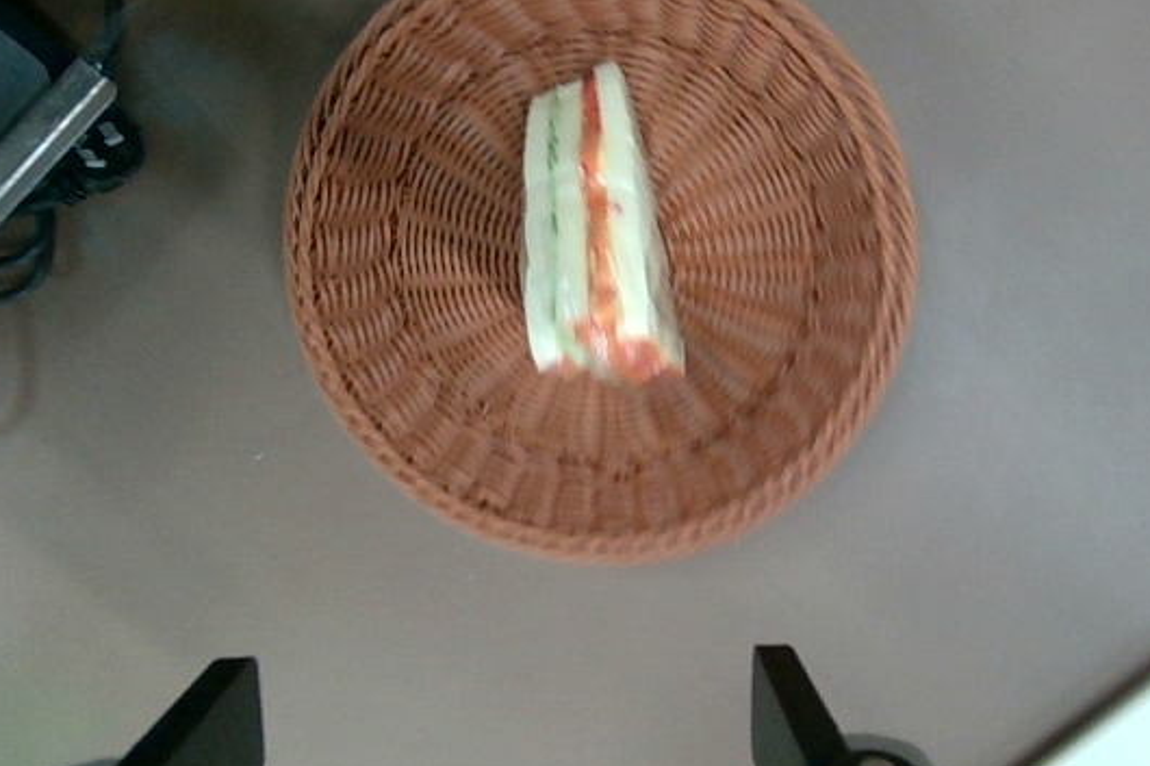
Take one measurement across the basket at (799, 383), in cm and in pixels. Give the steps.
Physical span ≈ 29.3 cm
Edge pixels: (285, 245), (916, 245)
Span in pixels = 916 - 285 = 631 px
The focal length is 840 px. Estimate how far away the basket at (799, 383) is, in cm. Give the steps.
Distance from the camera = focal length × physical span / span in pixels = 840 × 29.3 / 631 = 39.0 cm
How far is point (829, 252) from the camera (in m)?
0.41
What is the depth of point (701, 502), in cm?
42.6
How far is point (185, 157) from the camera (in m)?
0.44
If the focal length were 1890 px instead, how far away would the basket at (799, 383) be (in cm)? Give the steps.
Distance from the camera = focal length × physical span / span in pixels = 1890 × 29.3 / 631 = 87.8 cm
